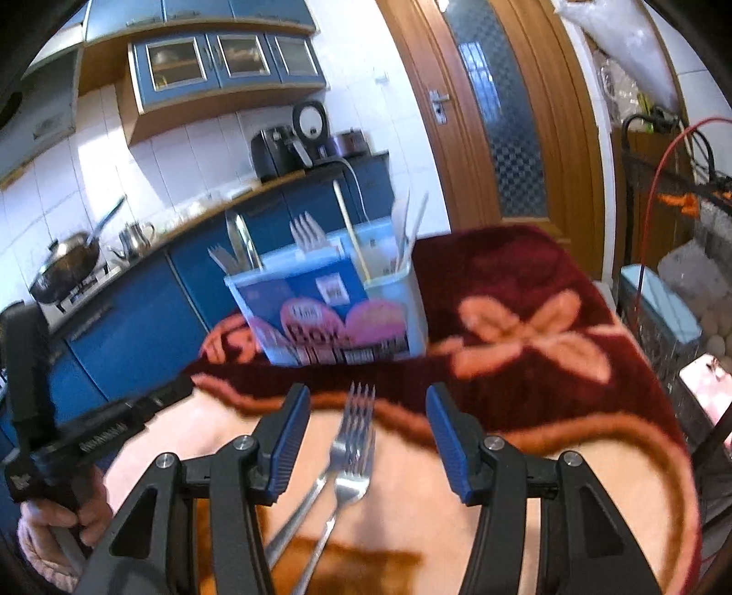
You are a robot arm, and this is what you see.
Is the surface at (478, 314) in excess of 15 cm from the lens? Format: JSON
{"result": true}
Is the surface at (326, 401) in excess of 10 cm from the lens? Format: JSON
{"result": true}
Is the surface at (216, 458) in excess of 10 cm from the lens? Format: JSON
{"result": false}
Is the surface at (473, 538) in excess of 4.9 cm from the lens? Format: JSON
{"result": true}
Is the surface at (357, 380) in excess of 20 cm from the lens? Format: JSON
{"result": true}
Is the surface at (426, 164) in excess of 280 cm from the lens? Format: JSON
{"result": false}
